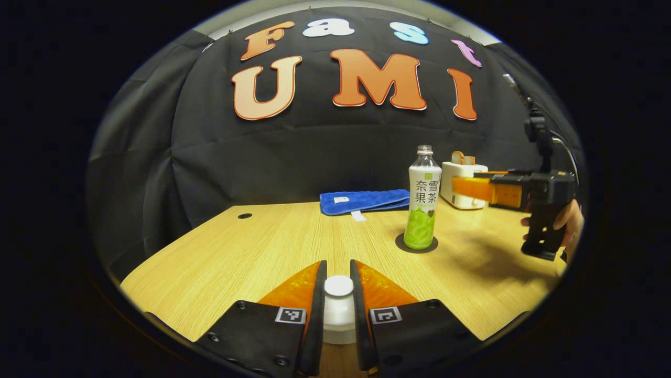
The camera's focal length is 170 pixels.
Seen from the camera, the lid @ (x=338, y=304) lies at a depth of 87 millimetres.
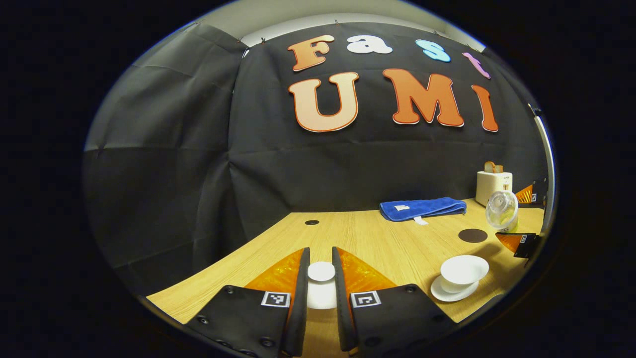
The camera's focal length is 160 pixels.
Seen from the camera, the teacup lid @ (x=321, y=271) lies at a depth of 103 millimetres.
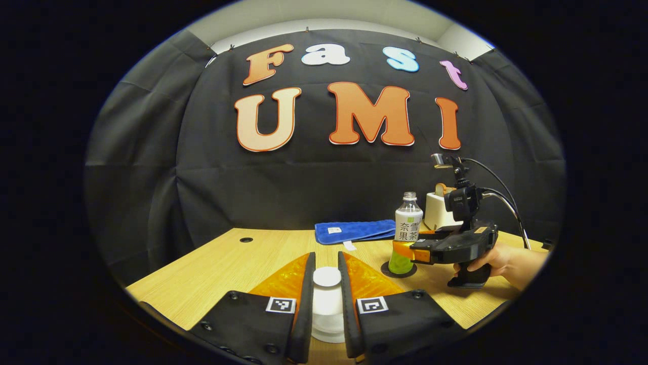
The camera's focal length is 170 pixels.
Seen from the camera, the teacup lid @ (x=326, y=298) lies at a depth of 83 millimetres.
